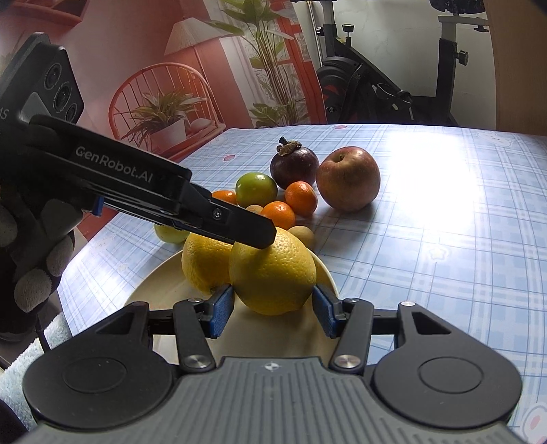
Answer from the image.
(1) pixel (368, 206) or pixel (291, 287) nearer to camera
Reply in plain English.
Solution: Comparing how far pixel (368, 206) and pixel (291, 287) are from the camera, the nearer is pixel (291, 287).
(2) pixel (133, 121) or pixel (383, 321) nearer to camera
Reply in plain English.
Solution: Comparing how far pixel (133, 121) and pixel (383, 321) are from the camera, the nearer is pixel (383, 321).
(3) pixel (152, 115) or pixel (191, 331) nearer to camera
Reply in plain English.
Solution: Comparing how far pixel (152, 115) and pixel (191, 331) are from the camera, the nearer is pixel (191, 331).
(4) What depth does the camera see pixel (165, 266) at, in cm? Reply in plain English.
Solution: The distance from the camera to pixel (165, 266) comes out to 24.0 centimetres.
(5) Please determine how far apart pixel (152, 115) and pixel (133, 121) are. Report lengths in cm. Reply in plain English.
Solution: In the real scene, pixel (152, 115) and pixel (133, 121) are separated by 7.6 centimetres, point to point.
